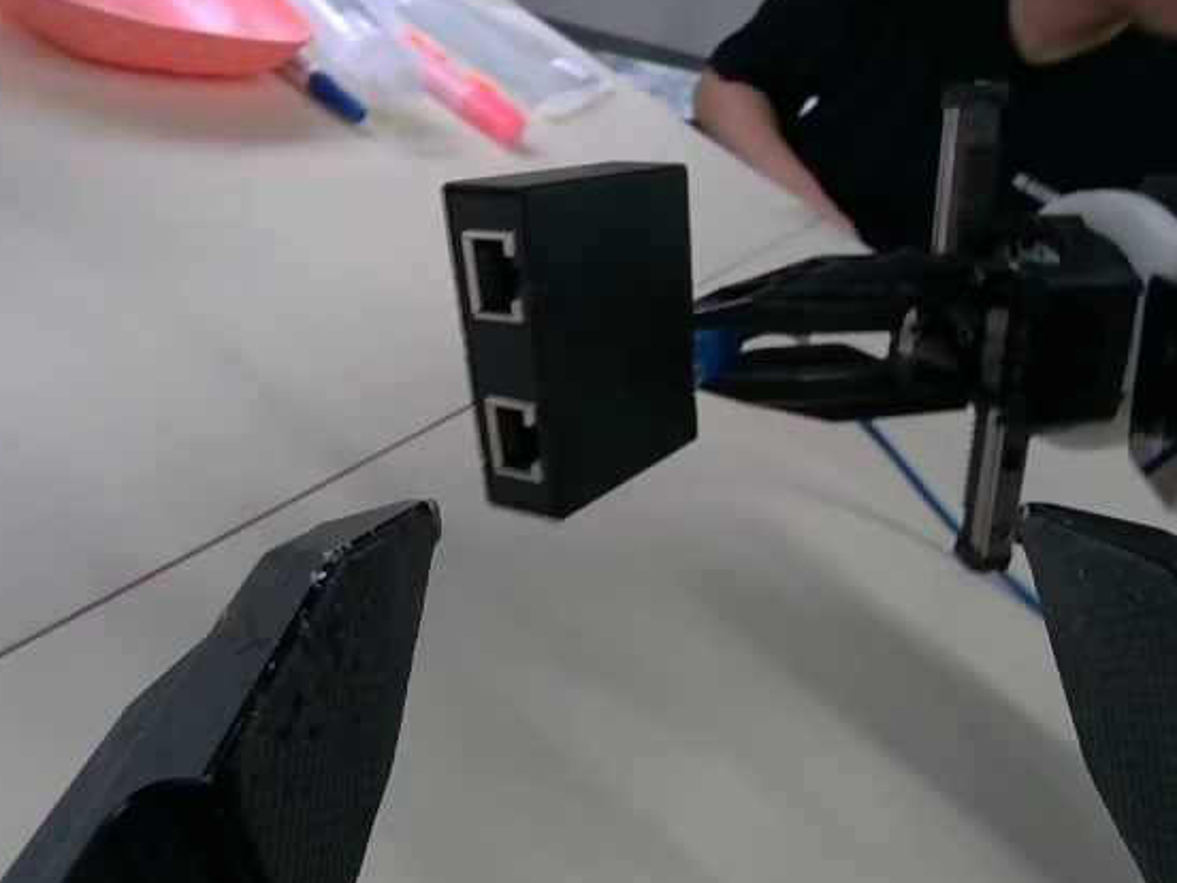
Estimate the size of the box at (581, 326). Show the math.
Physical size ≈ 5.6 cm
Edges: (562, 170), (603, 494)
Size in the image = sqrt((603 - 562)^2 + (494 - 170)^2) = 327 px
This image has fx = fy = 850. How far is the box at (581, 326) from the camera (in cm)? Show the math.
Depth = focal length * physical size / size in the image = 850 * 5.6 / 327 = 14.6 cm
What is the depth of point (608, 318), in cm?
14.3
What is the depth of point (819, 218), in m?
0.739
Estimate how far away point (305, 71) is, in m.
0.413
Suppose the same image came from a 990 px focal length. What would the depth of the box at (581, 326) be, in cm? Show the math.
Depth = focal length * physical size / size in the image = 990 * 5.6 / 327 = 17.0 cm
